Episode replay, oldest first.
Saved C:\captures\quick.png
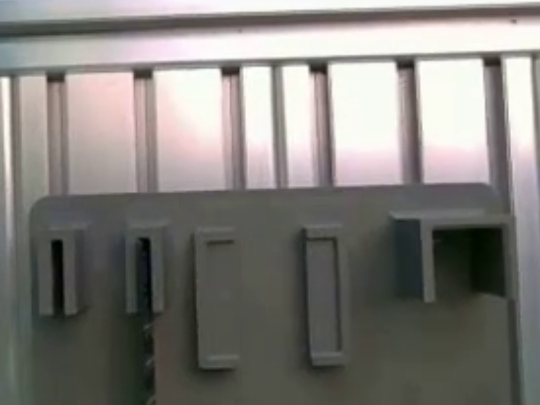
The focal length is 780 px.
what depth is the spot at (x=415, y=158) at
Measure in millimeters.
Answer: 360 mm
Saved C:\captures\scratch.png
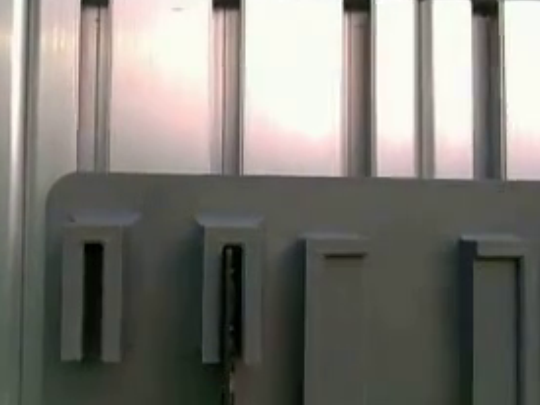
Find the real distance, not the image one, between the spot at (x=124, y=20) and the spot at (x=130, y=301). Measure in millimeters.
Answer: 83 mm
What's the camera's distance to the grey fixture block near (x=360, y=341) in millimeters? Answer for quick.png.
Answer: 346 mm
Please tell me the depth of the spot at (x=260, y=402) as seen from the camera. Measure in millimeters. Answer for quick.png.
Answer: 342 mm
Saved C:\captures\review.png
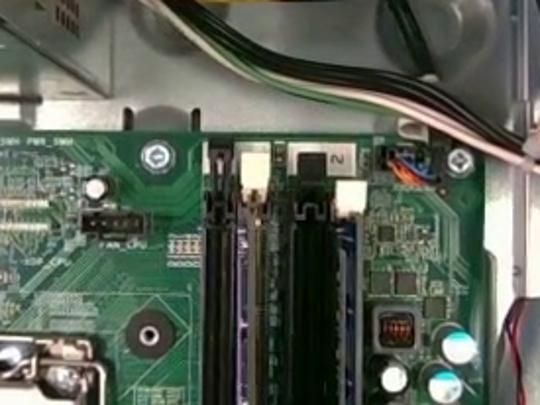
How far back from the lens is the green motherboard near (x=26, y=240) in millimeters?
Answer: 187 mm
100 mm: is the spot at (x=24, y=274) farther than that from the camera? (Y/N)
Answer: Y
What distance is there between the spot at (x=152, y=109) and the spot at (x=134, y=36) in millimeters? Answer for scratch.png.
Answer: 22 mm
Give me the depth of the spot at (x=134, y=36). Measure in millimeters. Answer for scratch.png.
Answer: 228 mm
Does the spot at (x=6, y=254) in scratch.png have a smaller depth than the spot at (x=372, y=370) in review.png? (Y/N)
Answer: N
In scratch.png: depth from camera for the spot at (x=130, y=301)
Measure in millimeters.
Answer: 219 mm
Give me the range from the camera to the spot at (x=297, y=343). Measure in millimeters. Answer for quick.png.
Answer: 343 mm
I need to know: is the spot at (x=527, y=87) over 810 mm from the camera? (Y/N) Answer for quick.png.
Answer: N
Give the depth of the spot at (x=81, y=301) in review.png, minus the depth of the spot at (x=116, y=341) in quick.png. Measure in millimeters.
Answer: -149 mm
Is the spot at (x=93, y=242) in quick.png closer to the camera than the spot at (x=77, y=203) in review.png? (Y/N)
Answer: N
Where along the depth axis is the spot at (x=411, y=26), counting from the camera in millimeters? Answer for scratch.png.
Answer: 240 mm
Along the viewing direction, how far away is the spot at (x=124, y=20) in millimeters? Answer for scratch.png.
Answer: 228 mm
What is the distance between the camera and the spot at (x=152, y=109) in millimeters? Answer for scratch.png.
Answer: 229 mm
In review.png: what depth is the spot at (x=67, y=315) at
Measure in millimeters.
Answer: 187 mm
